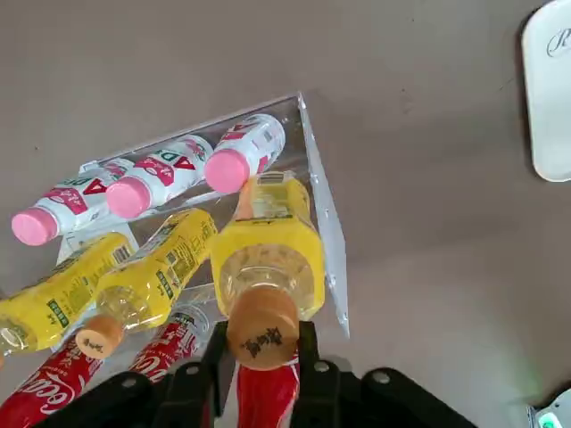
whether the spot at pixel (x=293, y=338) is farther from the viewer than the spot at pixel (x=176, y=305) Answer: nope
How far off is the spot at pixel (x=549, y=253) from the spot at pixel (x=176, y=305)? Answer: ~528 mm
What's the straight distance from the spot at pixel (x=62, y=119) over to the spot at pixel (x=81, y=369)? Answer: ~381 mm
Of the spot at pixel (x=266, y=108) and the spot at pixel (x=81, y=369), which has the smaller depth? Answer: the spot at pixel (x=81, y=369)
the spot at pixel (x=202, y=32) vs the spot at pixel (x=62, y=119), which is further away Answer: the spot at pixel (x=62, y=119)
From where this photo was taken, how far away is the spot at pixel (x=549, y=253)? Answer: ~508 mm
